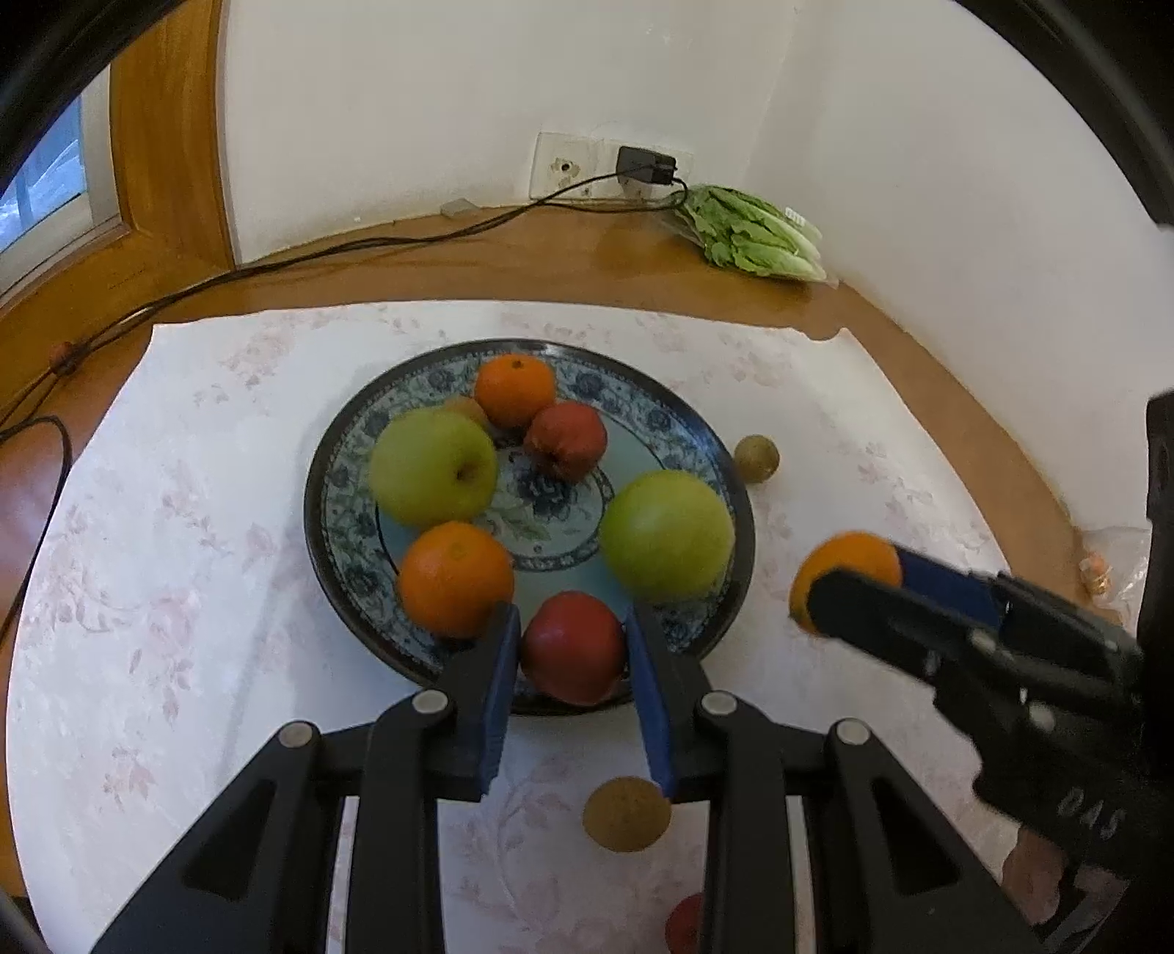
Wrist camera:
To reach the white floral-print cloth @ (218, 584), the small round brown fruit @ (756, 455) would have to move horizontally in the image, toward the left.
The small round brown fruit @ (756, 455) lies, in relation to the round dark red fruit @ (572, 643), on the right side of it in the image.
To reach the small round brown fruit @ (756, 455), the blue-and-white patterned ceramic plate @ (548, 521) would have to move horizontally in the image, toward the right.
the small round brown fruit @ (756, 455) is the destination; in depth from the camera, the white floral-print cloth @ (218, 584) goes farther
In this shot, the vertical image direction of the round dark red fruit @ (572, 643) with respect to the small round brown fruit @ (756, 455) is down.
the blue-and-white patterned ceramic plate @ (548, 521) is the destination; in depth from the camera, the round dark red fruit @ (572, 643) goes farther
